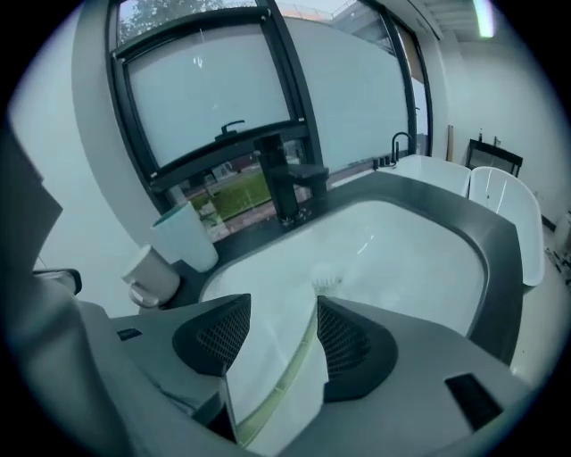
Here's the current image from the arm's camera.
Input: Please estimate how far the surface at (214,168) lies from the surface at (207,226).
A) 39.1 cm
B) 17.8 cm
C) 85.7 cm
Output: A)
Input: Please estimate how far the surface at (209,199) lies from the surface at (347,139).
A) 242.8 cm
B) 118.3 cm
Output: B)
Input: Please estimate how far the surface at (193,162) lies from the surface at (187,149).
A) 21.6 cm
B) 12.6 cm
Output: B)
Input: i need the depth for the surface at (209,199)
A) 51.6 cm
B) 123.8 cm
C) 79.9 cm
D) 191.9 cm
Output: C)
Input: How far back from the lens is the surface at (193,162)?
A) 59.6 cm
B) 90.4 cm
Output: A)
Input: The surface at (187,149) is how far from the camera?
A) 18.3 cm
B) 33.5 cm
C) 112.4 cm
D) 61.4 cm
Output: D)
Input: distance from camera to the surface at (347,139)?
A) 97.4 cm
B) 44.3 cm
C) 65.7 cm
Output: A)
